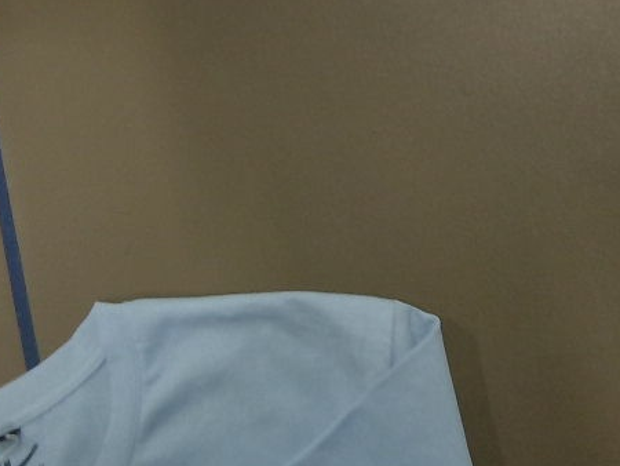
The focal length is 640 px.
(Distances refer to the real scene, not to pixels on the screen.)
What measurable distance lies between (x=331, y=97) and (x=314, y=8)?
0.048 m

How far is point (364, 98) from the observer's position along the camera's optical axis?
12.36 inches

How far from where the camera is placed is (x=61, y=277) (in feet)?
1.194

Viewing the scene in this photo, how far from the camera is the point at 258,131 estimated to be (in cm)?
33.2

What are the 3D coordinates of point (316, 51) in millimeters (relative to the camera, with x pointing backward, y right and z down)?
(-325, 3, -93)

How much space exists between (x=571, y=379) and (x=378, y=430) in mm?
90

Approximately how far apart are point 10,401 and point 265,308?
16.1 centimetres

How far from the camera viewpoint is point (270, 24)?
0.335m

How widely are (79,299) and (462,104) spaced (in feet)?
0.751

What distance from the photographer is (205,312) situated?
332 millimetres

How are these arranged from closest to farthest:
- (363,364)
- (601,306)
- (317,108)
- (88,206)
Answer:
1. (601,306)
2. (363,364)
3. (317,108)
4. (88,206)

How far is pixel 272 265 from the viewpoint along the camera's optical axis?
323 millimetres

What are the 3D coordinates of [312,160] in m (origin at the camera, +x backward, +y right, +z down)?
(-0.320, 0.001, -0.036)

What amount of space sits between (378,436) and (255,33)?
212 millimetres

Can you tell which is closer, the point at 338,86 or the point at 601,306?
the point at 601,306

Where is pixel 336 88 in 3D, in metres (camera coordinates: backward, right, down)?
(-0.319, 0.014, -0.072)

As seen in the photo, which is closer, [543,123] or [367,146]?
[543,123]

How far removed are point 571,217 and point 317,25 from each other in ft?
0.518

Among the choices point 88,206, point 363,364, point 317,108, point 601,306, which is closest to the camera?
point 601,306

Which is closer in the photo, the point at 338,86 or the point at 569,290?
the point at 569,290

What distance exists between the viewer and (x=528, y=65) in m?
0.288

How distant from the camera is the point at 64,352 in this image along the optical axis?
0.359m

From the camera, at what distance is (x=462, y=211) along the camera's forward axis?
0.960 ft
